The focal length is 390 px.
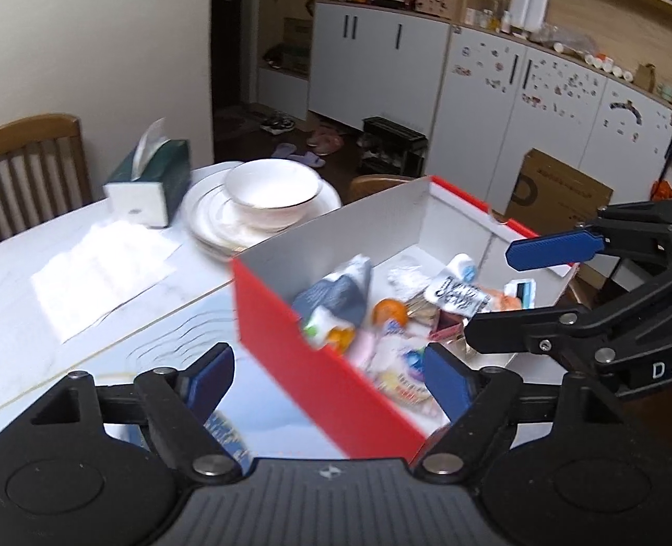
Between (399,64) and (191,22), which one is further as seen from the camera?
(399,64)

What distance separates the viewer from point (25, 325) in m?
0.348

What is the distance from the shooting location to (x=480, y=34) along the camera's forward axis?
5.117 feet

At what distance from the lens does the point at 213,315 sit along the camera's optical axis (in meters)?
0.407

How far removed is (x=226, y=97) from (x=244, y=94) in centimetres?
15.5

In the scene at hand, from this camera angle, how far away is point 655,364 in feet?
0.315

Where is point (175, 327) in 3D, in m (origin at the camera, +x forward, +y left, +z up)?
(0.387, 0.169, -0.058)

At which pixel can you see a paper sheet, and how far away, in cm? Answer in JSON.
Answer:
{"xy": [98, 274], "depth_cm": 42.2}

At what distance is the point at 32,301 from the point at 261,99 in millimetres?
2980

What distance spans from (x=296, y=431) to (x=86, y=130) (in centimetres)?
114.0

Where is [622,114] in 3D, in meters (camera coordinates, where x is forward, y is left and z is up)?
(1.256, -1.251, 0.668)

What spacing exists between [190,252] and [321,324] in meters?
0.249

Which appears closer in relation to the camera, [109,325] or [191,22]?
[109,325]

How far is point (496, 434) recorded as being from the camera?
0.232 ft

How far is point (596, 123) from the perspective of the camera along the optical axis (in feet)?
4.483

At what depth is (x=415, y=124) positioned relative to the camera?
2.065 metres

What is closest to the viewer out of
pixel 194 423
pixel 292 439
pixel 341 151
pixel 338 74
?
pixel 194 423

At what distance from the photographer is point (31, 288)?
39.0cm
